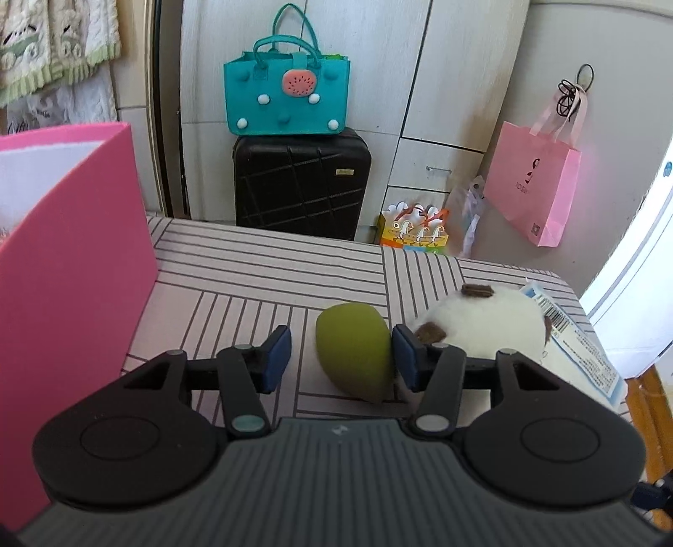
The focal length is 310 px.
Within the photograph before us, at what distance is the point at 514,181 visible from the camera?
763 millimetres

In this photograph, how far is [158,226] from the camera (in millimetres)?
235

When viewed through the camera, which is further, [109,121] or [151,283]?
[109,121]

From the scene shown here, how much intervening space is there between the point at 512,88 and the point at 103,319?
119.5 centimetres

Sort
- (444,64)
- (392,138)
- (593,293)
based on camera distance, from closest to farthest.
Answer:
(593,293), (444,64), (392,138)

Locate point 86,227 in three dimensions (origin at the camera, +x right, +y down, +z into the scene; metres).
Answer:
(-0.111, -0.014, 0.104)

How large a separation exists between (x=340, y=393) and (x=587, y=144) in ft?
2.646

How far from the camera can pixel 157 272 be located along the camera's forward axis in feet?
0.641

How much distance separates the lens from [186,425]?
0.174 feet

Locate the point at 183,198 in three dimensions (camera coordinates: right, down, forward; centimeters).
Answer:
(-56.1, -21.8, 101.8)

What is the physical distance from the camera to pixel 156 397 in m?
0.060

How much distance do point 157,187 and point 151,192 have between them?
0.112 m

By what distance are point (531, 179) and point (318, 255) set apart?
72.0cm

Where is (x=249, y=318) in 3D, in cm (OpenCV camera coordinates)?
(-5.6, 3.7, 18.9)

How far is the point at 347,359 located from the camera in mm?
144

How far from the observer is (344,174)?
0.788m

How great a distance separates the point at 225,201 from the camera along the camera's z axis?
1.043m

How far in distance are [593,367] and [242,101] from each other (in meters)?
0.793

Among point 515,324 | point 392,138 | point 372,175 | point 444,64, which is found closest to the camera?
point 515,324

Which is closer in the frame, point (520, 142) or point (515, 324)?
point (515, 324)

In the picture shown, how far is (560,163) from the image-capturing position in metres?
0.578

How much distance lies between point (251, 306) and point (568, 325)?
0.802 ft
